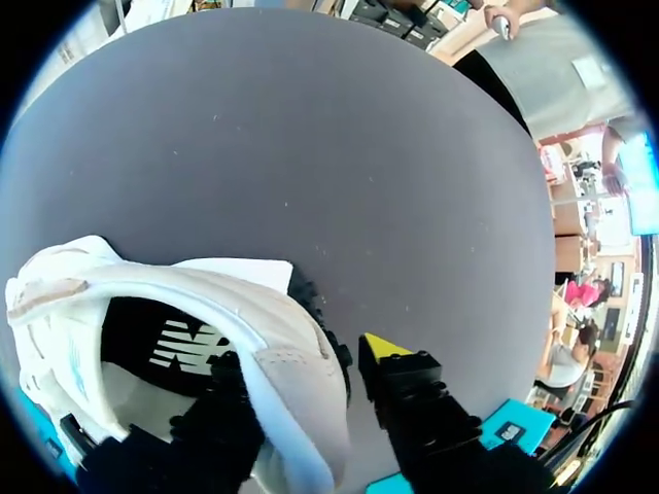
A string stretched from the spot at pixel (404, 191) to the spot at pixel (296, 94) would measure 12.7 cm.
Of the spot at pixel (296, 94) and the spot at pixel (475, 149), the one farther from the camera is the spot at pixel (475, 149).
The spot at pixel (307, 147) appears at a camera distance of 15.1 cm.
